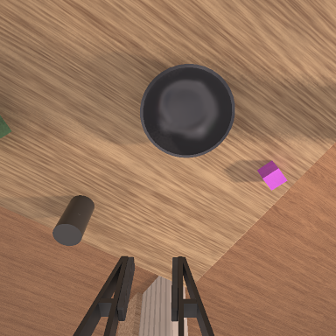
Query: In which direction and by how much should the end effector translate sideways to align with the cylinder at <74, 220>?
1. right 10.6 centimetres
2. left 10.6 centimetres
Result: 2.
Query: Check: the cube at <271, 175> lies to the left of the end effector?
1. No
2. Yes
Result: 1.
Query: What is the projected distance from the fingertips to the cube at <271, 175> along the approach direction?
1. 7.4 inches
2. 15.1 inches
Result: 1.
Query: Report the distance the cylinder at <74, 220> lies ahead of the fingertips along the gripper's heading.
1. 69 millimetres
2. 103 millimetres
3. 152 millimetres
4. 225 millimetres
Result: 3.
